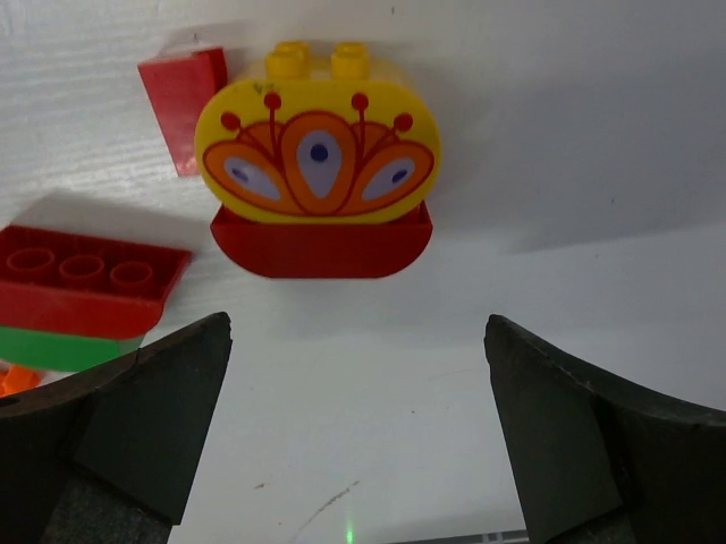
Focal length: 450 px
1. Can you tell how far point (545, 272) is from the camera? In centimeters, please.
The camera is 17.9 cm from point (545, 272).
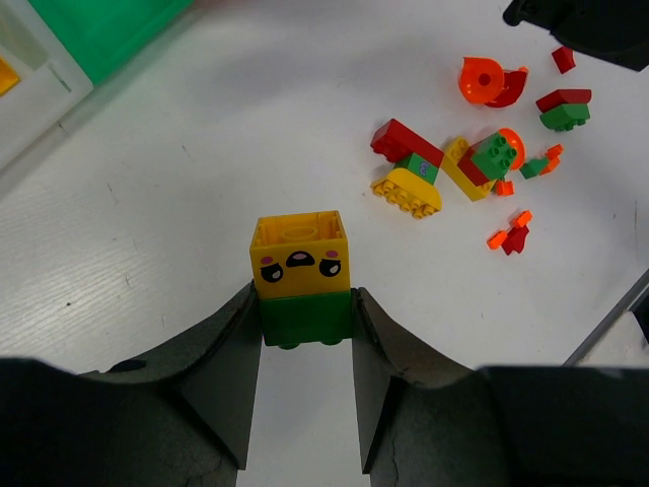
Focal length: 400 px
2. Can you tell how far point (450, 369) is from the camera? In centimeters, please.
The camera is 7.4 cm from point (450, 369).
